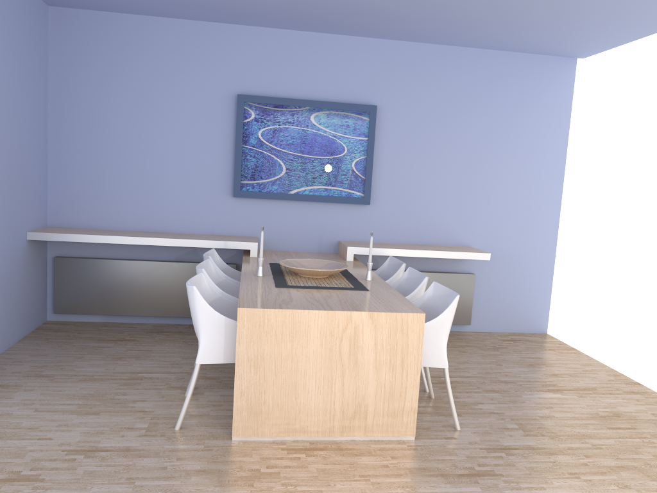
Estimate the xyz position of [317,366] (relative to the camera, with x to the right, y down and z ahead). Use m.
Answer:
(-0.06, 0.64, 3.03)

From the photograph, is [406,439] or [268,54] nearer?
[406,439]

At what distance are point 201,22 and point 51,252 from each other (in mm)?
2406

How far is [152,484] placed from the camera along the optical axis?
2545 mm

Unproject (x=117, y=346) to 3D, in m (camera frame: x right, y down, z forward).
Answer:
(-1.66, 0.78, 4.47)

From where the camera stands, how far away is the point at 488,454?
3.04m

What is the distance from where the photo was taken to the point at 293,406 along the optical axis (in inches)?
120

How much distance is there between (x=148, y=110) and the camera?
4971 mm

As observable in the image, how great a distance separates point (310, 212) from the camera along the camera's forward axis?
208 inches

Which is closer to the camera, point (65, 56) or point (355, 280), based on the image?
point (355, 280)

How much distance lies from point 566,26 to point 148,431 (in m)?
4.14

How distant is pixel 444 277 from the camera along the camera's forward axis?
544 cm

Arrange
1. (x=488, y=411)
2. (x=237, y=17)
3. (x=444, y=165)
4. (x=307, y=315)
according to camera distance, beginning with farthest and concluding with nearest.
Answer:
(x=444, y=165)
(x=237, y=17)
(x=488, y=411)
(x=307, y=315)

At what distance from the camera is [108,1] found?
4526mm

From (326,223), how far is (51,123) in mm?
2539

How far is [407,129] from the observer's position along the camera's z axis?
5.30m

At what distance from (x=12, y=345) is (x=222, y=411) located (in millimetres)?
2042

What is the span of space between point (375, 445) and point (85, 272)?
3.18 m

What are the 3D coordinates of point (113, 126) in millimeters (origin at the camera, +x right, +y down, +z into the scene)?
(-1871, -1046, 4946)

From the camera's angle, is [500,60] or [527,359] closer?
[527,359]

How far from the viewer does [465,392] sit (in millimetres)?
3939

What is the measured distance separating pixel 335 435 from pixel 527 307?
10.7 ft

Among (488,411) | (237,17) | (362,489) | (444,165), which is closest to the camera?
(362,489)
